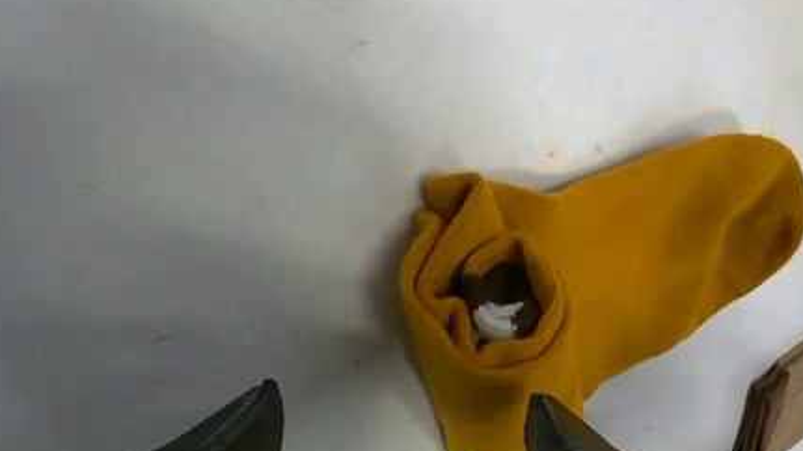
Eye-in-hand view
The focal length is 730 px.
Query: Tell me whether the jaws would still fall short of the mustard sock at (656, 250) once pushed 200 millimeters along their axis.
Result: no
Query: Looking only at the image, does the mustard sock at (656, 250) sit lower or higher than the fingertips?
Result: The mustard sock at (656, 250) is higher in the image.
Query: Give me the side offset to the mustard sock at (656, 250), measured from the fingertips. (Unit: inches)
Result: Close to 3 inches to the right.
